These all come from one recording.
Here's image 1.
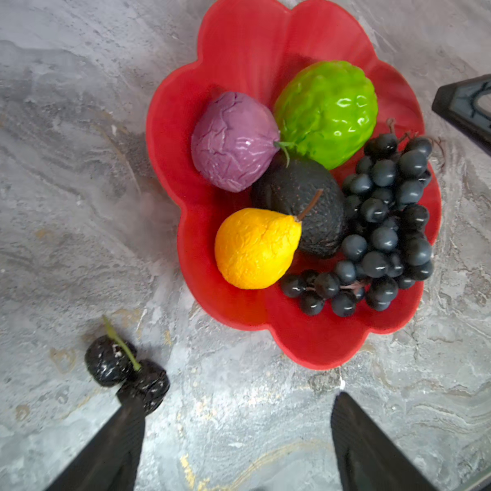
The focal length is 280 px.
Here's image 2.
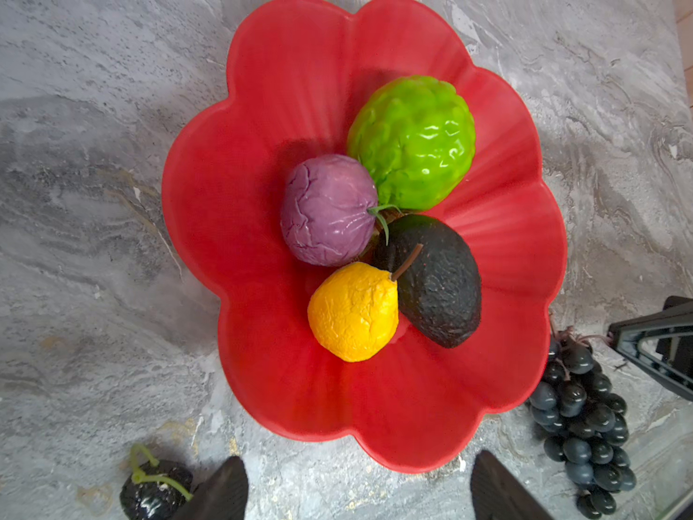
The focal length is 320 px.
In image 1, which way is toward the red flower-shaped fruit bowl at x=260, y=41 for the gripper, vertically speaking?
up

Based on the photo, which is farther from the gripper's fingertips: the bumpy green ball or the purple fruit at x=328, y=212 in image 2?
bumpy green ball

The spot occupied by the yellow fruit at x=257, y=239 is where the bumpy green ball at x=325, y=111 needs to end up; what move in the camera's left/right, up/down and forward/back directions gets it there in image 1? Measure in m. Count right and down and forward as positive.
(-0.048, 0.083, -0.020)

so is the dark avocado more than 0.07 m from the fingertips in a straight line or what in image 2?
Yes.

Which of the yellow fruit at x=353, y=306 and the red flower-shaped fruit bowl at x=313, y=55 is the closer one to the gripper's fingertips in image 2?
yellow fruit

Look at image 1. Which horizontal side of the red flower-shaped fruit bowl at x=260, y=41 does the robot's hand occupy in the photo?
left

